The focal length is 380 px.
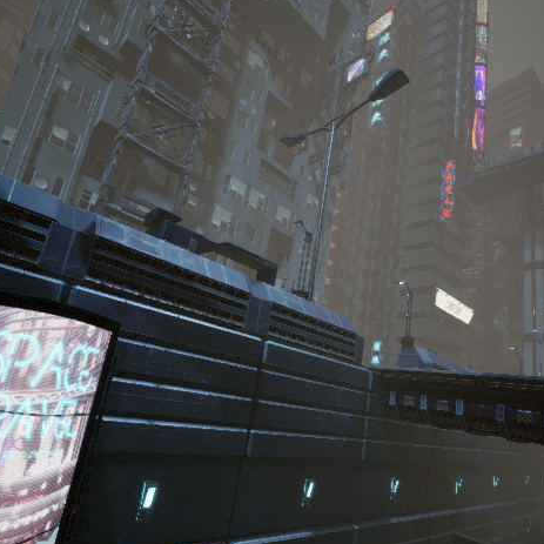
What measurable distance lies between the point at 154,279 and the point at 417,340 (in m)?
40.4

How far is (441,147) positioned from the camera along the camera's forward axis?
51.8 metres

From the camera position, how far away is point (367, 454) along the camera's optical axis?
48.8 feet

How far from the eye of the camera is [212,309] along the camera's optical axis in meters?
11.7

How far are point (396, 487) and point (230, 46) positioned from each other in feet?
111

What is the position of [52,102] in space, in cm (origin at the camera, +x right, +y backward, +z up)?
(-1275, -2242, 972)

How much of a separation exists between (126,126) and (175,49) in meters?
7.50

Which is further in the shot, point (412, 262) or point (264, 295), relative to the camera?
point (412, 262)

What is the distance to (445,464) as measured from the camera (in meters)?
19.5

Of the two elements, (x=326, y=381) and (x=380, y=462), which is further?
(x=380, y=462)

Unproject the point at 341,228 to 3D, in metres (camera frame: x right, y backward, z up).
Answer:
(10.20, -56.04, 6.18)

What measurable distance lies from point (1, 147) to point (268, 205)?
61.8ft

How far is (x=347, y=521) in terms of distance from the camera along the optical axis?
559 inches

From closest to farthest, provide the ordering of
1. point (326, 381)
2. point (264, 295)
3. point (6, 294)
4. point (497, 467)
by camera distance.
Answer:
point (6, 294) → point (264, 295) → point (326, 381) → point (497, 467)

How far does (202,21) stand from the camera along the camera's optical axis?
1094 inches

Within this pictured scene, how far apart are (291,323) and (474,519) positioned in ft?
57.3

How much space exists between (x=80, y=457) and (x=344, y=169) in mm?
34090

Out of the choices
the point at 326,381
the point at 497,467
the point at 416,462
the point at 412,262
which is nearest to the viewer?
the point at 326,381

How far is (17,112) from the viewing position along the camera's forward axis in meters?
23.8

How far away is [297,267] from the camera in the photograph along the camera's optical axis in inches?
1349

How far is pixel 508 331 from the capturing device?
58.8 metres

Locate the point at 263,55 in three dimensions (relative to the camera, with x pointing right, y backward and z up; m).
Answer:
(-0.74, -34.86, 19.06)

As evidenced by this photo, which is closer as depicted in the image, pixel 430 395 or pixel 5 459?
pixel 5 459
